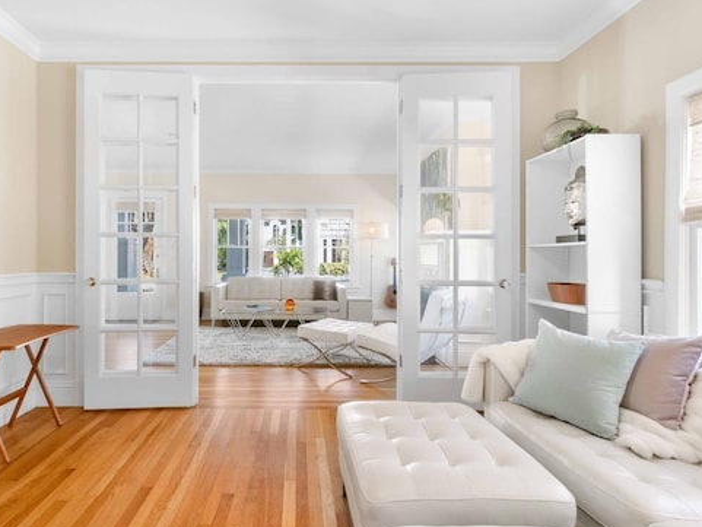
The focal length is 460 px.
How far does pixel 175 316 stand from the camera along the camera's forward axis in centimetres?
319

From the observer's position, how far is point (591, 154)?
8.53 ft

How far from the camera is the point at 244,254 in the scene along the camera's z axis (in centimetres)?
776

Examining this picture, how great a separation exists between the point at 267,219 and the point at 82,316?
4.85m

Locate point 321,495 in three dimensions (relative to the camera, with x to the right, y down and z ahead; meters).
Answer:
(-0.14, 1.07, 2.14)

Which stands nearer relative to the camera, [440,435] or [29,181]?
[440,435]

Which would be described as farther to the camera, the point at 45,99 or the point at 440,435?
the point at 45,99

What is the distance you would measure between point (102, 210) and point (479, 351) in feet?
8.81

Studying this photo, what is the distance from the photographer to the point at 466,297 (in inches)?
132

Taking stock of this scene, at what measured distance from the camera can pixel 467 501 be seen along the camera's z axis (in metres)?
1.44

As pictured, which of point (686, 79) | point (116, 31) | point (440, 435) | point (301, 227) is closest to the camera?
point (440, 435)

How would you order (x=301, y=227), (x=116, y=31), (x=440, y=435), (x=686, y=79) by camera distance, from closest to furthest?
1. (x=440, y=435)
2. (x=686, y=79)
3. (x=116, y=31)
4. (x=301, y=227)

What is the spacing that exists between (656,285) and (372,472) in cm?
195

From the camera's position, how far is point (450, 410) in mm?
2183

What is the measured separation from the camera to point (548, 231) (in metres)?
3.21

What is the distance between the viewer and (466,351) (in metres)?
3.32

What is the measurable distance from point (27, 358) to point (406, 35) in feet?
11.3

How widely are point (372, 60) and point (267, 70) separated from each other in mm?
763

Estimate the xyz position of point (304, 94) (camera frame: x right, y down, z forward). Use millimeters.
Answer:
(-515, -1829, 4849)

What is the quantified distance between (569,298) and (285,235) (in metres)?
5.66

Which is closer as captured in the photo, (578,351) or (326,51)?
(578,351)

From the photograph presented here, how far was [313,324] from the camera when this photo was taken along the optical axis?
178 inches

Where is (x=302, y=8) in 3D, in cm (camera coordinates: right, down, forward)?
(-30, -157, 274)
